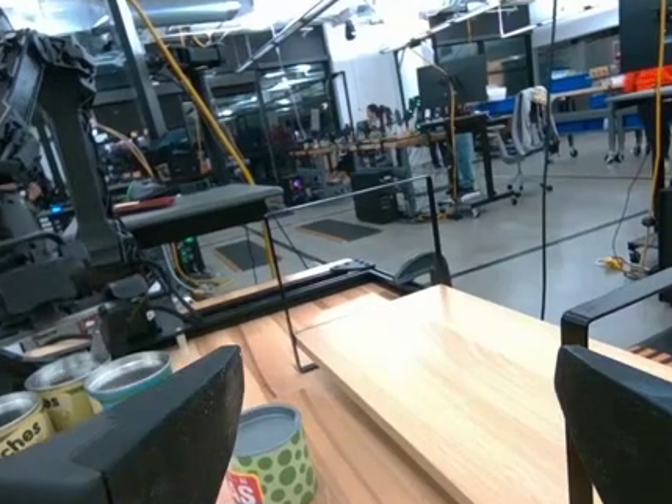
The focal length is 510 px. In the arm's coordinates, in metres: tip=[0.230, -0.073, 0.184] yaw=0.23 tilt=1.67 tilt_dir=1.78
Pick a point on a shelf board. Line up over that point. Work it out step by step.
Shelf board: pixel (489, 385)
Going straight down, the gripper lands: below the image
Offset right in the image ≈ 0.067 m
Offset up in the image ≈ 0.260 m
Image right, in the arm's axes = (cos(yaw), sin(yaw)) = (cos(0.23), sin(0.23)) = (0.974, 0.228)
Image up, in the arm's axes = (-sin(yaw), cos(yaw)) = (-0.228, 0.974)
Move = offset right × image right + offset up × image up = 0.067 × (0.974, 0.228) + 0.260 × (-0.228, 0.974) = (0.006, 0.269) m
Goal = tip + move = (0.230, -0.073) + (0.006, 0.269) = (0.236, 0.196) m
Length of the move = √(0.006² + 0.269²) = 0.269 m
Lined up before the move (within 0.02 m)? 0.269 ≥ 0.02, so no
